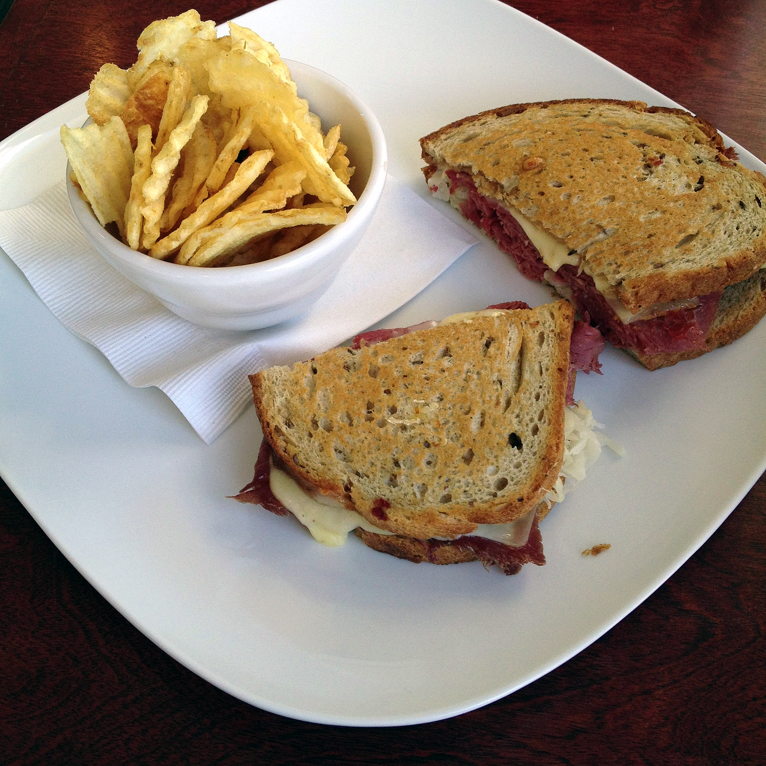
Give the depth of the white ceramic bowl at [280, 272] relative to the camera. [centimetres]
I'd say 35.2 centimetres.
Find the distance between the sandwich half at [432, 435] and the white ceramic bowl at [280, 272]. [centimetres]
~7.7 centimetres
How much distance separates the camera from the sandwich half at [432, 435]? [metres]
The camera is 0.356 metres from the sandwich half at [432, 435].
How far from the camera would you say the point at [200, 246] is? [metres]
Roughly 0.341 metres from the viewpoint.
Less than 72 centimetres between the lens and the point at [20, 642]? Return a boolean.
True
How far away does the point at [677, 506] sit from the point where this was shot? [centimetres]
It's 35.7 centimetres away.
